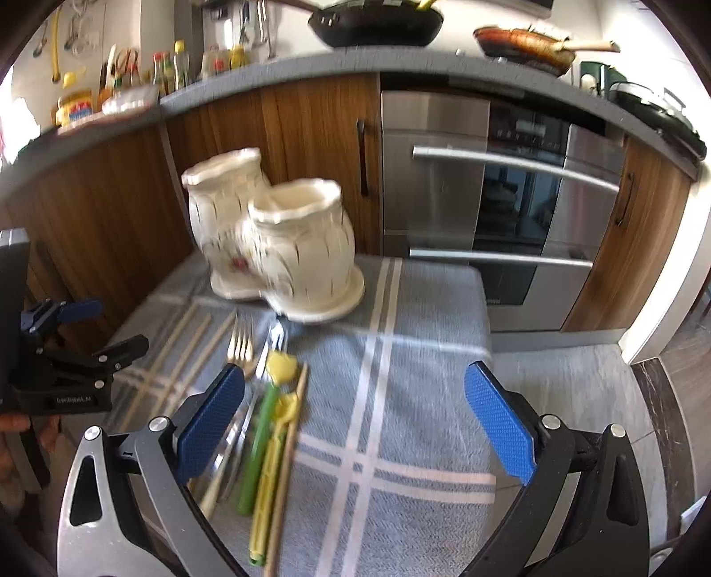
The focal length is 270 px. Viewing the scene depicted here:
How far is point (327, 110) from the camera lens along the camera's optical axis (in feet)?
1.344

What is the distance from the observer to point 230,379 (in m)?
0.096

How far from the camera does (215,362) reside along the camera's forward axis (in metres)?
0.230

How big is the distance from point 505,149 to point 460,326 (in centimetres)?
39.0

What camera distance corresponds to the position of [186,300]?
0.989 feet

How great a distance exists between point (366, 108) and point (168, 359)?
477 mm

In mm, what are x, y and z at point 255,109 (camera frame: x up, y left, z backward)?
(342, 182, -409)

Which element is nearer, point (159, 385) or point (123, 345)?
point (123, 345)

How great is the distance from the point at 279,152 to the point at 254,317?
0.354 m

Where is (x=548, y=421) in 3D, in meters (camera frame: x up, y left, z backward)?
(-0.041, -0.061, -0.062)

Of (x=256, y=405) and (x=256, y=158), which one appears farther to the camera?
(x=256, y=158)

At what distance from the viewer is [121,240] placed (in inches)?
14.78

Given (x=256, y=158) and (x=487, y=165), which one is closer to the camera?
(x=256, y=158)

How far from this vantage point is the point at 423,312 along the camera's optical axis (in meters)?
0.264

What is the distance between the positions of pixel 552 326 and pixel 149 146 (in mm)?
1163

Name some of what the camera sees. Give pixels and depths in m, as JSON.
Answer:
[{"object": "grey checked cloth", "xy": [413, 369], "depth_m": 0.215}, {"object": "silver utensil", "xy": [277, 337], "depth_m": 0.241}, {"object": "counter", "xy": [400, 58], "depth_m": 0.313}, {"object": "gold fork", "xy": [240, 346], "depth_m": 0.244}, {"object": "cream double-pot ceramic holder", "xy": [271, 240], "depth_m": 0.200}, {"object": "steel oven", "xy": [502, 200], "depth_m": 0.476}]

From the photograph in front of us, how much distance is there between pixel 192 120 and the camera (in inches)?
16.40

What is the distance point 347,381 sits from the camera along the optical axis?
21.2 centimetres
